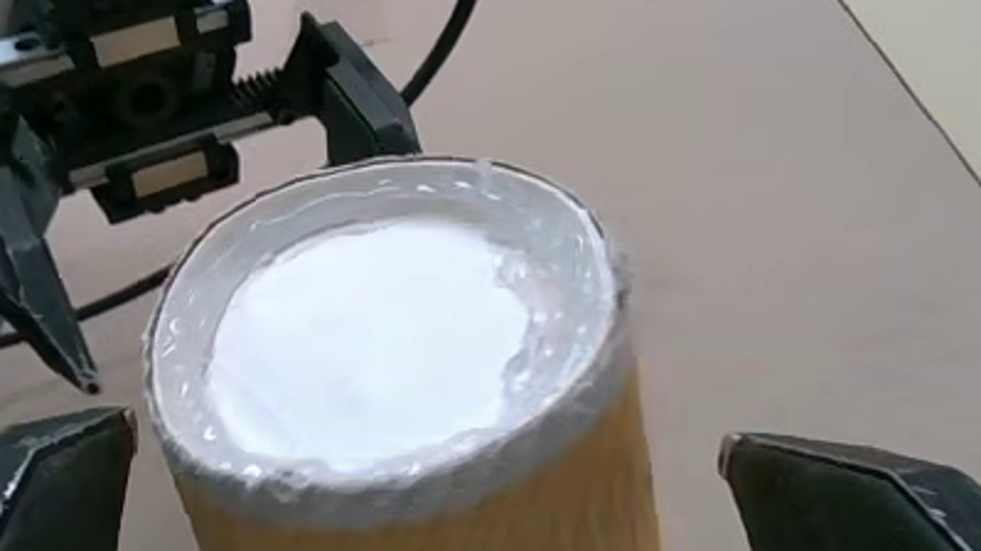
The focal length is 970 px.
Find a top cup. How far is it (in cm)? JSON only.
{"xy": [409, 507], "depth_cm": 10.0}
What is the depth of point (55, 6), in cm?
20.4
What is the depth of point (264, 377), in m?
0.116
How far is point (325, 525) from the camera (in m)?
0.105
